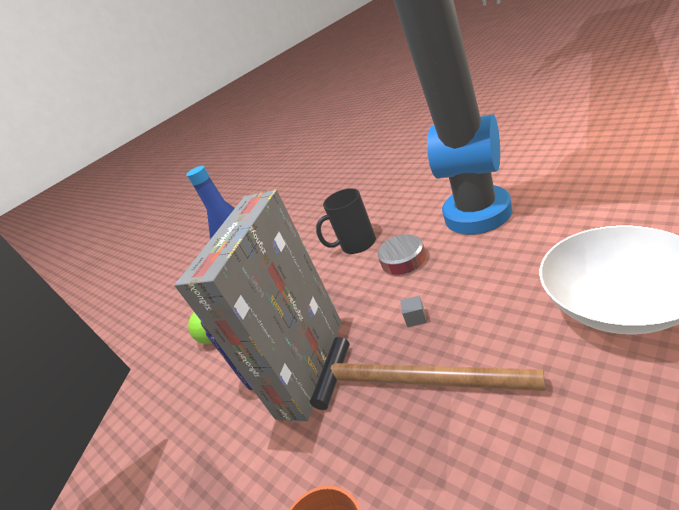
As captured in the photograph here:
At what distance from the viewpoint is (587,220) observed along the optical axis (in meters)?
0.711

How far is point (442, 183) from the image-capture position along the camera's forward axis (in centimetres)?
97.4

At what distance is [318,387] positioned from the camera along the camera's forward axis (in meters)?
0.596

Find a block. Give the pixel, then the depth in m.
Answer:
(413, 311), 0.642 m

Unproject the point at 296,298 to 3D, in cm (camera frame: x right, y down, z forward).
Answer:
(-6.0, 6.1, 59.7)

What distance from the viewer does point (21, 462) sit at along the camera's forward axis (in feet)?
1.396

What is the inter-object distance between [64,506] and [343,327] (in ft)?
1.587

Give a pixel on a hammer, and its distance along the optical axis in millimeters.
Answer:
[417,376], 558 millimeters

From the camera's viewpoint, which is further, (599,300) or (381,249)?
(381,249)

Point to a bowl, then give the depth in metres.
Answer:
(616, 278), 0.591 metres

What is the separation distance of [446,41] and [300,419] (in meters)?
0.556

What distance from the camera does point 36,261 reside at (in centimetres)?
154.4

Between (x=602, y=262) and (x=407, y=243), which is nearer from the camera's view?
(x=602, y=262)

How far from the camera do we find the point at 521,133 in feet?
3.385

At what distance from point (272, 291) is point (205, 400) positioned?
0.896 ft

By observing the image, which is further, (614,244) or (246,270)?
(614,244)

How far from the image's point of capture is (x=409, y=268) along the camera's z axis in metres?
0.752

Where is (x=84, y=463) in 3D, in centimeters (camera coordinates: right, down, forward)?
(-40.4, 33.0, 67.3)

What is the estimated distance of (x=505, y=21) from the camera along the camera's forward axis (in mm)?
1905

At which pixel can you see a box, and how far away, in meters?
(265, 303), 0.526 meters

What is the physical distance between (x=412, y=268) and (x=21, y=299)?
0.558 metres
